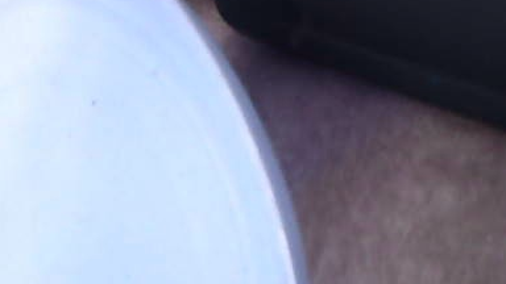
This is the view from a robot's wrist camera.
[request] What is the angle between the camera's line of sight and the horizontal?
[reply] ~57 deg
